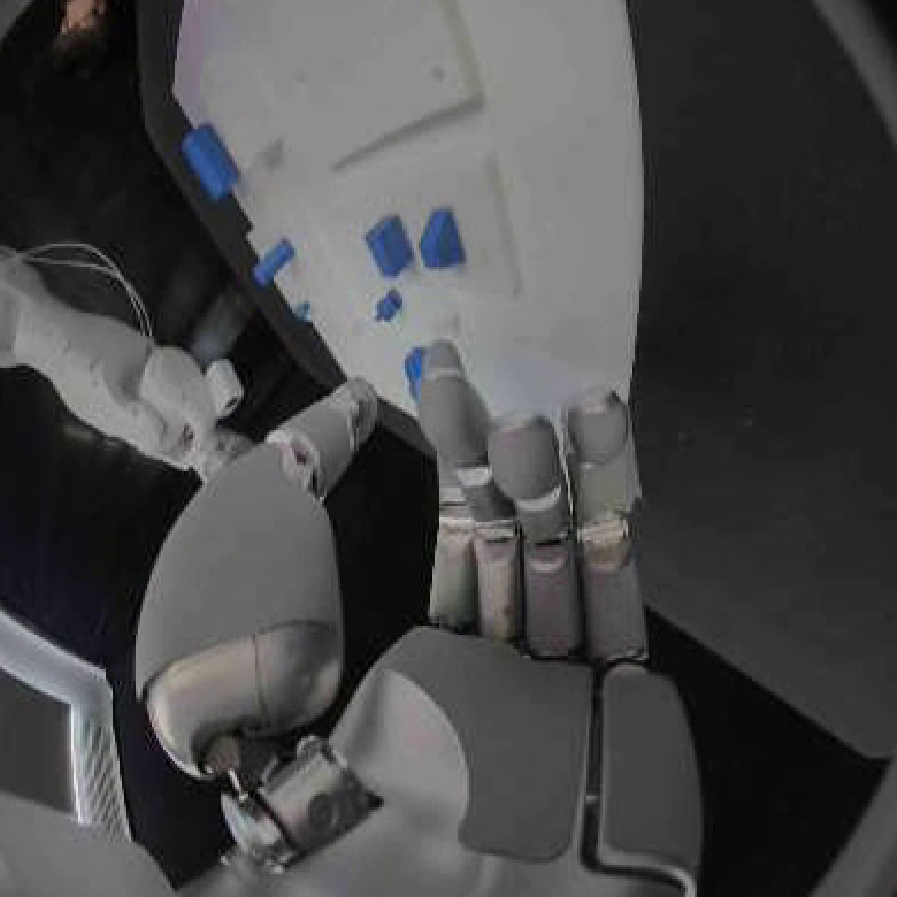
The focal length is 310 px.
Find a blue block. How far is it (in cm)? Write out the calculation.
Location: (387, 242)
Endpoints: (380, 223), (401, 271)
Size in pixels = √((401 − 380)² + (271 − 223)²) = 52 px
Physical size ≈ 2.2 cm
Depth = focal length × physical size / size in pixels = 310 × 2.2 / 52 = 13.1 cm
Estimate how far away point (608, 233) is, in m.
0.08
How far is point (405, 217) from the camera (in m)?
0.14
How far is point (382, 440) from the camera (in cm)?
101.2
